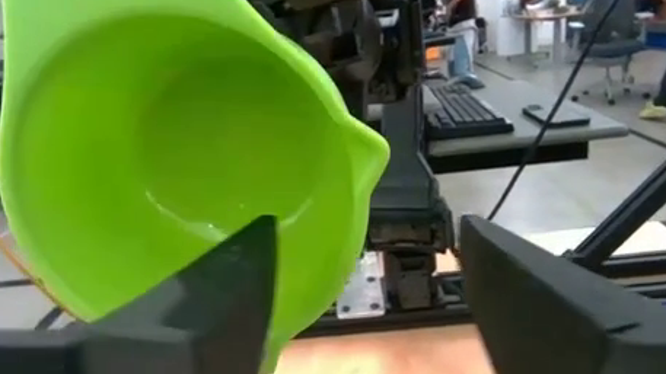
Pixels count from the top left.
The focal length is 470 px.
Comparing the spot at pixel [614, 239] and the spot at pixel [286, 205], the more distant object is the spot at pixel [614, 239].
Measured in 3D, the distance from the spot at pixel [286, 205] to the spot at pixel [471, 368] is 36.8 cm.
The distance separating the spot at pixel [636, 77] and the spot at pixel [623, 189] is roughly 268.0 cm.
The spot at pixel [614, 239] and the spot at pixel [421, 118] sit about 22.0 cm from each other.
